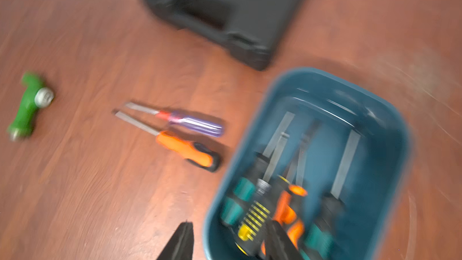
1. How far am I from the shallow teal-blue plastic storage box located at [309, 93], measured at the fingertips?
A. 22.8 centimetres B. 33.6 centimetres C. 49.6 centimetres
A
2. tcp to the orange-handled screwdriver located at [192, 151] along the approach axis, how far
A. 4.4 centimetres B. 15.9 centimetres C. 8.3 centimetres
B
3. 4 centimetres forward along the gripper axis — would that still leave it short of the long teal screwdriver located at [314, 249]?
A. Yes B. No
A
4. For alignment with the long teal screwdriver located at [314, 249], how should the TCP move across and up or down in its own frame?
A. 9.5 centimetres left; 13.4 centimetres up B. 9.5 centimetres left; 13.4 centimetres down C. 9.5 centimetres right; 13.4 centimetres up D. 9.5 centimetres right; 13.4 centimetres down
D
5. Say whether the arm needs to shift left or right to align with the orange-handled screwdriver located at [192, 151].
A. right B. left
B
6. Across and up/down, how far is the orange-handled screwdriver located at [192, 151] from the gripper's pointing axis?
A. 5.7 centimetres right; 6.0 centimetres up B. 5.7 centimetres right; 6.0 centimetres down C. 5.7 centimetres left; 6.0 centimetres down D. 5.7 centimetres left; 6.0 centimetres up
C
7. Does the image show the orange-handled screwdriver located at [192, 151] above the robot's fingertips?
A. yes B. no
A
